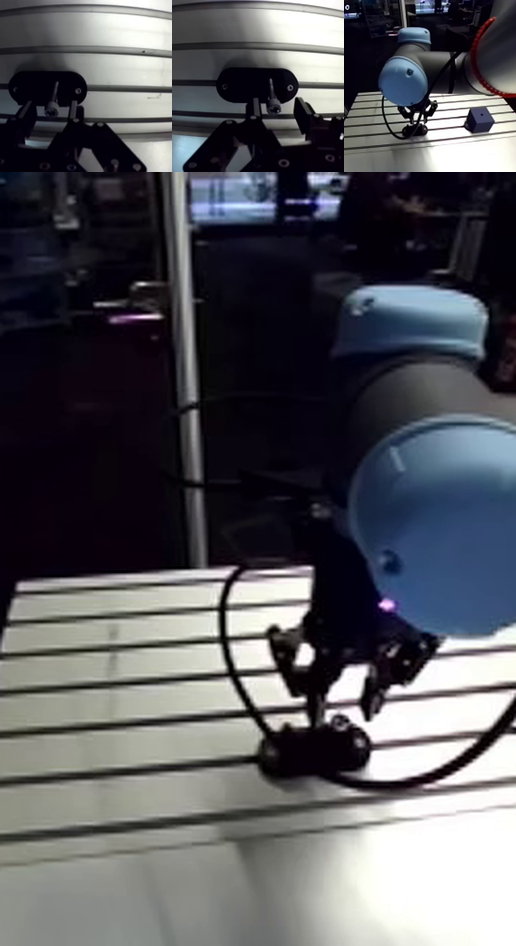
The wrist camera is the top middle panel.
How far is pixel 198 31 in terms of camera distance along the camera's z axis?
197mm

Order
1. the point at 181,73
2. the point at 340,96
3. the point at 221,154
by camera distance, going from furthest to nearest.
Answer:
the point at 340,96 → the point at 181,73 → the point at 221,154

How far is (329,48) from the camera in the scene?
8.55 inches

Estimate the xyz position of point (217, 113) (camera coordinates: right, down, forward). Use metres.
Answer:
(-0.058, 0.040, 0.249)

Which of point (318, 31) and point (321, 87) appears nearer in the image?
point (318, 31)

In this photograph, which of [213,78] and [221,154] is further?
[213,78]

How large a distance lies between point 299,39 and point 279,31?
1.00 inches

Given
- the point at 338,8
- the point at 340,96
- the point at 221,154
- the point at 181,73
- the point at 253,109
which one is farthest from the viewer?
the point at 340,96

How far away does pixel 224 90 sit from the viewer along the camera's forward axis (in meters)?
0.215

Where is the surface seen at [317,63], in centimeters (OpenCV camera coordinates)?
(7.8, -2.9, 22.0)

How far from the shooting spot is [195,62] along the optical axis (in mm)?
212

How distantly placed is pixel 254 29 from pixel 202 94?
0.110 m

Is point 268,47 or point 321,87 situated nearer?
point 268,47

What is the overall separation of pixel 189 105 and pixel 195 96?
2.0cm

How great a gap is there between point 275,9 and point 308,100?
130mm

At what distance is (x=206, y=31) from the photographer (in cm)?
19.8

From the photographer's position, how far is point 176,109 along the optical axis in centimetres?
23.9

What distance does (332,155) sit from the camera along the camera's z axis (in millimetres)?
84

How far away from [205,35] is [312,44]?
0.434 feet

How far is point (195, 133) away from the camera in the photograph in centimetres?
24.6

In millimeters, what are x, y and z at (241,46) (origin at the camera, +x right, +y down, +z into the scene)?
(-20, -49, 212)

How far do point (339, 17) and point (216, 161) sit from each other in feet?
0.689

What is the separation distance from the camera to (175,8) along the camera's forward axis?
0.612 ft
